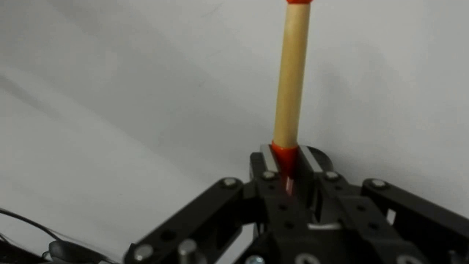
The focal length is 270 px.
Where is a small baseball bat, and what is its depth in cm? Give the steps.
Position in the image: (291, 77)
Opposite edges: (277, 94), (301, 96)
Apparent span = √((301 - 277)² + (96 - 94)²) = 24 px
Physical span ≈ 1.3 cm
Distance from the camera = focal length · physical span / apparent span = 270 · 1.3 / 24 = 14.6 cm
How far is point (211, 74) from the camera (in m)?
0.234
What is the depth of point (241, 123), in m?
0.269
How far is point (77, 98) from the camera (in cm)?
27.5
